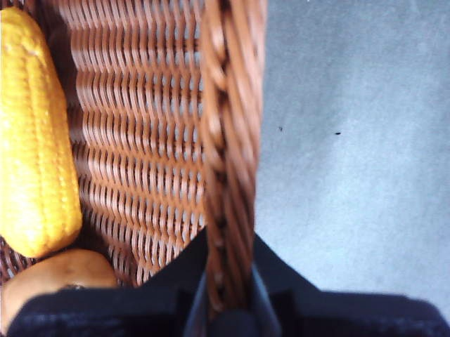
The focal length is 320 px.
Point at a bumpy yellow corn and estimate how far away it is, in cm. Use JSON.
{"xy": [35, 141], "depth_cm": 17.5}
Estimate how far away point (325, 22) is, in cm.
28.1
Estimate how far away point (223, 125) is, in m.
0.087
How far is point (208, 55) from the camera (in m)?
0.083
